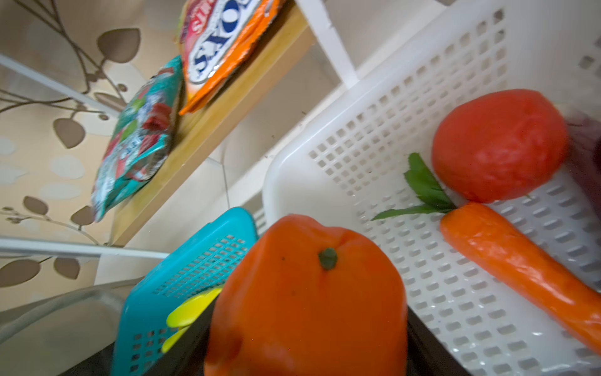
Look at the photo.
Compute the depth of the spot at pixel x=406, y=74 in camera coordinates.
15.9 cm
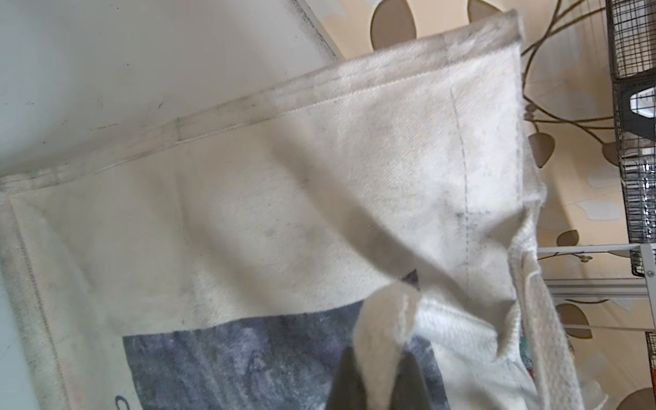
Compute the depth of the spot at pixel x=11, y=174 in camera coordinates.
24.4 cm
